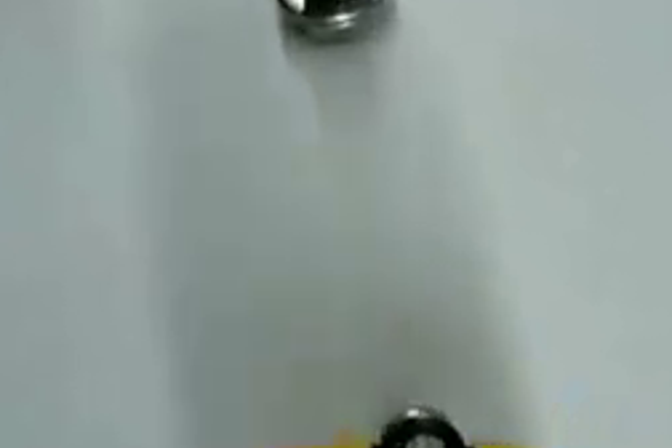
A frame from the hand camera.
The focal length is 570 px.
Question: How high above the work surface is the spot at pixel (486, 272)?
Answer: Roughly 0.0 centimetres

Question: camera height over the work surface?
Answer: Roughly 14.7 centimetres

